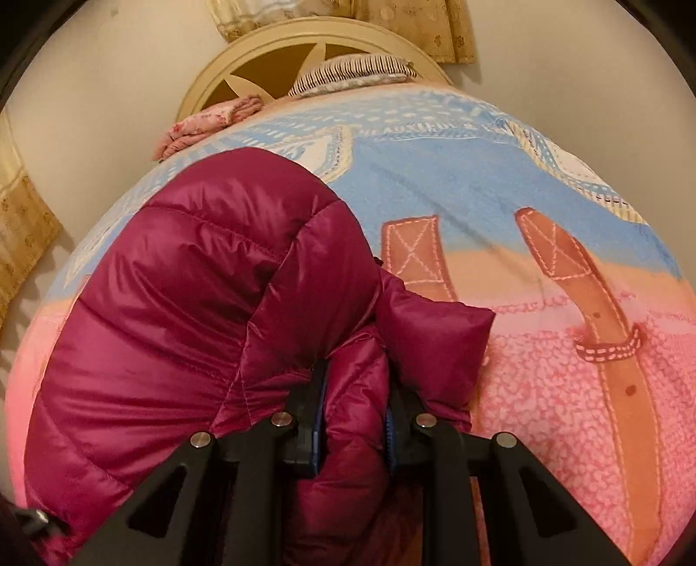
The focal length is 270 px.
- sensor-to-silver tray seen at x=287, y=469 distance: Not visible
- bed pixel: x=543, y=392
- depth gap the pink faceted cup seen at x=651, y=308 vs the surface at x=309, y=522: Pink faceted cup not visible
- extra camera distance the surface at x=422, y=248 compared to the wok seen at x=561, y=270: No wok in view
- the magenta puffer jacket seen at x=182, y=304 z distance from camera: 7.6 cm
